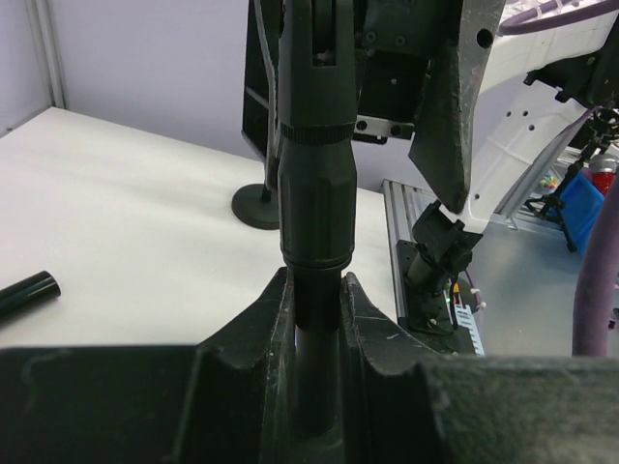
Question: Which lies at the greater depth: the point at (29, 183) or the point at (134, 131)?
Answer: The point at (134, 131).

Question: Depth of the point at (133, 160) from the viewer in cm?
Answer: 69.0 cm.

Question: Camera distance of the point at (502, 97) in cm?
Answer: 74.1 cm.

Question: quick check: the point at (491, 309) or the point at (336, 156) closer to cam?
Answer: The point at (336, 156).

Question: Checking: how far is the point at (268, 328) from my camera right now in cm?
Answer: 8.9 cm.

